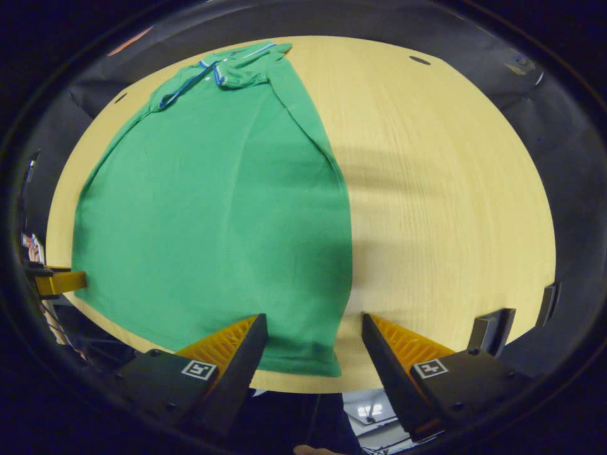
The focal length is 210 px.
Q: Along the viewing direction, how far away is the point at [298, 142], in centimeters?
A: 16.4 cm from the camera.
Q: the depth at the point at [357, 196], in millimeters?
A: Maybe 148 mm.
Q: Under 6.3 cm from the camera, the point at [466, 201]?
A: No
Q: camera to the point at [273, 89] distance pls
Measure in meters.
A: Around 0.187 m.
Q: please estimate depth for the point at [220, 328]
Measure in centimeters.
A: Looks like 13.3 cm.
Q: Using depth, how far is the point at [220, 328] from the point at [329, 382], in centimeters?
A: ~10.2 cm
